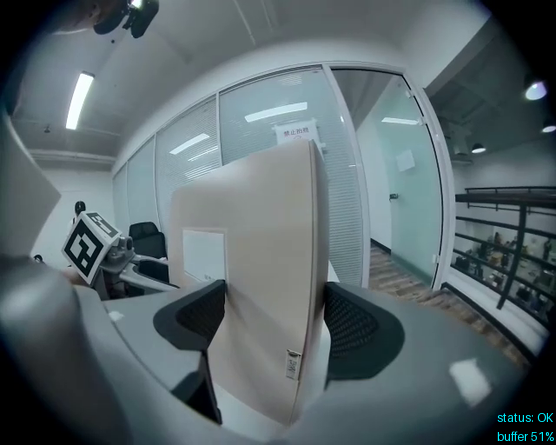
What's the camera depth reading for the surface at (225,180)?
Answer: 9.3 cm.
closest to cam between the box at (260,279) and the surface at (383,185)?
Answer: The box at (260,279).
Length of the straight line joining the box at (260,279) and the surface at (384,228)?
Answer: 242.7 cm.
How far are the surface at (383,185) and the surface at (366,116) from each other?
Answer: 117.3 cm.
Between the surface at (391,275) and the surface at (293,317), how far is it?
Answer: 196.2 cm.
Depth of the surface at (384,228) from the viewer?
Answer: 176.6 cm.
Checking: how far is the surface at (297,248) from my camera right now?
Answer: 6.5 cm.
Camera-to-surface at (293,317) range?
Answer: 6.3 cm.
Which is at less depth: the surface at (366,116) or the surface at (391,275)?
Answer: The surface at (391,275).
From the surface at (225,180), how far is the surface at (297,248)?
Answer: 7.1 cm.
